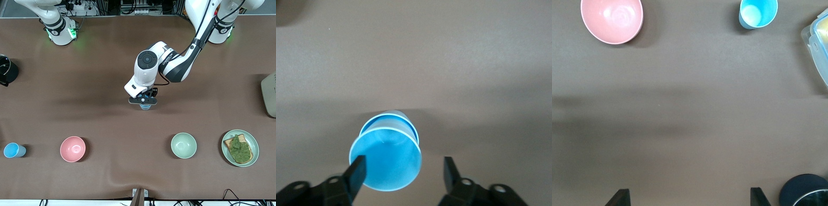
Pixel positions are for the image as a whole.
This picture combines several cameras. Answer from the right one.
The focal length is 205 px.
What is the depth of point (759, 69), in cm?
51.8
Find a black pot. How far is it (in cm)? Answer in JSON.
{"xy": [817, 200], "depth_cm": 57.2}
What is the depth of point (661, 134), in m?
0.56
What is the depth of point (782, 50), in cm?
50.7
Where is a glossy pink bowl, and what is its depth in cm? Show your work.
Pixel: (611, 14)
Opposite edges: (582, 17), (642, 17)
Size in pixels = 642 − 582 = 60 px
Physical size ≈ 13.1 cm
Depth = focal length × physical size / size in pixels = 205 × 13.1 / 60 = 44.8 cm
